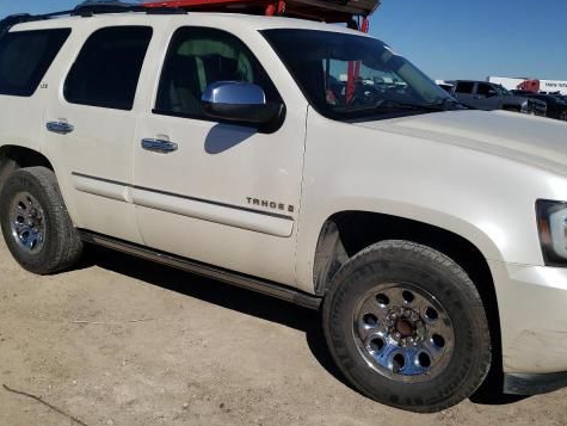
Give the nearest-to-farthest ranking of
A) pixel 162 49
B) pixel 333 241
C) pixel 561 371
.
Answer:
1. pixel 561 371
2. pixel 333 241
3. pixel 162 49

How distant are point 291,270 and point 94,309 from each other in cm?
167

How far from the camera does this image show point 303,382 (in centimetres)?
333

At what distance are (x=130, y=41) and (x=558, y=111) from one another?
27859 millimetres

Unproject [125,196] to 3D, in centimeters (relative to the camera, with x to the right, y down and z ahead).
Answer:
(-98, -10, 390)

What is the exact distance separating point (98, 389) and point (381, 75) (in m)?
2.42

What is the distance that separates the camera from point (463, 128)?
10.1ft

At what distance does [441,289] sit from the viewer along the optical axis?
9.02 ft

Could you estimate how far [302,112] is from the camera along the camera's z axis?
315 centimetres

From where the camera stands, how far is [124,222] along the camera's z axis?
13.2 ft

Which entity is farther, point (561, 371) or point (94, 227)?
point (94, 227)

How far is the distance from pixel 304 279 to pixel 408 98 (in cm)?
132

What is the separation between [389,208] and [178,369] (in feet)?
5.00

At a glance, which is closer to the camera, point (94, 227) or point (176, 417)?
point (176, 417)

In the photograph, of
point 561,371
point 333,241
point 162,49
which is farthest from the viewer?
point 162,49

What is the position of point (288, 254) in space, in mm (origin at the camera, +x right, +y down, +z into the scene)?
(26, 220, 3245)

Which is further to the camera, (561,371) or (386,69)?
(386,69)

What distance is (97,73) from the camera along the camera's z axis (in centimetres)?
417

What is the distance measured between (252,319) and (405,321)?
143 cm

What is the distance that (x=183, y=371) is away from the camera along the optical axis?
135 inches

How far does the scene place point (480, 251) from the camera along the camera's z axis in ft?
8.55

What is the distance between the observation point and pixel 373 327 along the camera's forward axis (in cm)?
305

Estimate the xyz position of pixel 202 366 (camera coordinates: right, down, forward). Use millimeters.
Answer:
(-453, 863, 3474)
